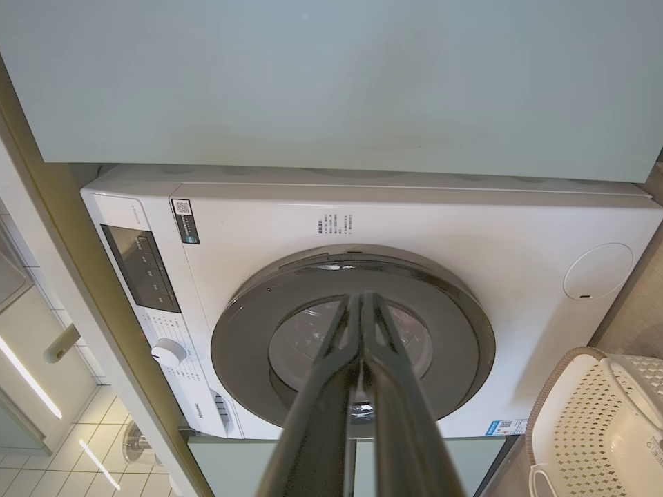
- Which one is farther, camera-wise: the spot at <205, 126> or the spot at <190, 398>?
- The spot at <190, 398>.
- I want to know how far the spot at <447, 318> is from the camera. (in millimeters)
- 512 mm.
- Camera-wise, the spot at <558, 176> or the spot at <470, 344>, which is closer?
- The spot at <558, 176>.
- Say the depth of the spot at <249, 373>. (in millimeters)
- 615 mm.
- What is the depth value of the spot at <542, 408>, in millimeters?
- 558 mm.
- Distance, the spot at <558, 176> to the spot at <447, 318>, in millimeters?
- 254 mm.
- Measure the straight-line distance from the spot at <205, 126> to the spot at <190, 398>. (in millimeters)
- 573 mm.
